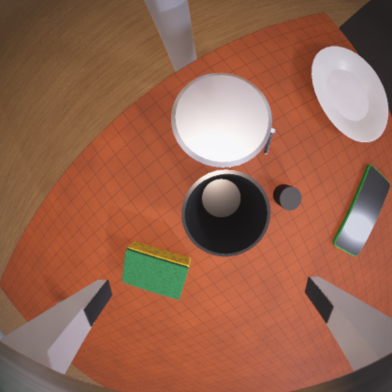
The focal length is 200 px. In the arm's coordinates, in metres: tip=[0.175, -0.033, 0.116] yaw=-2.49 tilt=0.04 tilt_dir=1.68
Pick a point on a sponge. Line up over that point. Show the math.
Sponge: pixel (155, 270)
Where the gripper would land: (210, 212)
Gap right in the image ~ -0.071 m
Gap up in the image ~ -0.068 m
Image right, in the arm's axes = (cos(yaw), sin(yaw)) = (cos(-2.49), sin(-2.49)) = (-0.795, -0.606)
Image up, in the arm's axes = (-sin(yaw), cos(yaw)) = (0.606, -0.795)
Move = gap right * image right + gap up * image up = -0.071 * (-0.795, -0.606) + (-0.068) * (0.606, -0.795) = (0.015, 0.097) m
Target = tip + move = (0.175, -0.033) + (0.015, 0.097) = (0.190, 0.064) m
Distance to move = sqrt(0.015**2 + 0.097**2) = 0.098 m
Lined up already (within 0.02 m)? 0.098 >= 0.02, so no
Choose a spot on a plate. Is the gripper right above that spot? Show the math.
Plate: pixel (350, 93)
Where the gripper would land: (210, 212)
Gap right in the image ~ 0.213 m
Gap up in the image ~ 0.183 m
Image right, in the arm's axes = (cos(yaw), sin(yaw)) = (cos(-2.49), sin(-2.49)) = (-0.795, -0.606)
Image up, in the arm's axes = (-sin(yaw), cos(yaw)) = (0.606, -0.795)
Move = gap right * image right + gap up * image up = 0.213 * (-0.795, -0.606) + 0.183 * (0.606, -0.795) = (-0.058, -0.275) m
Target = tip + move = (0.175, -0.033) + (-0.058, -0.275) = (0.117, -0.308) m
Distance to move = sqrt((-0.058)**2 + (-0.275)**2) = 0.281 m
Lined up (within 0.02 m)? 0.281 >= 0.02, so no
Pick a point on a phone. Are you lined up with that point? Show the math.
Phone: pixel (362, 212)
Where the gripper would land: (210, 212)
Gap right in the image ~ 0.240 m
Gap up in the image ~ 0.003 m
Image right, in the arm's axes = (cos(yaw), sin(yaw)) = (cos(-2.49), sin(-2.49)) = (-0.795, -0.606)
Image up, in the arm's axes = (-sin(yaw), cos(yaw)) = (0.606, -0.795)
Move = gap right * image right + gap up * image up = 0.240 * (-0.795, -0.606) + 0.003 * (0.606, -0.795) = (-0.189, -0.148) m
Target = tip + move = (0.175, -0.033) + (-0.189, -0.148) = (-0.014, -0.181) m
Distance to move = sqrt((-0.189)**2 + (-0.148)**2) = 0.240 m
Lined up (within 0.02 m)? 0.240 >= 0.02, so no
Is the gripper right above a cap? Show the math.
Cap: pixel (287, 196)
Where the gripper would land: (210, 212)
Gap right in the image ~ 0.094 m
Gap up in the image ~ 0.025 m
Image right, in the arm's axes = (cos(yaw), sin(yaw)) = (cos(-2.49), sin(-2.49)) = (-0.795, -0.606)
Image up, in the arm's axes = (-sin(yaw), cos(yaw)) = (0.606, -0.795)
Move = gap right * image right + gap up * image up = 0.094 * (-0.795, -0.606) + 0.025 * (0.606, -0.795) = (-0.060, -0.077) m
Target = tip + move = (0.175, -0.033) + (-0.060, -0.077) = (0.115, -0.110) m
Distance to move = sqrt((-0.060)**2 + (-0.077)**2) = 0.098 m
Lined up (within 0.02 m)? 0.098 >= 0.02, so no
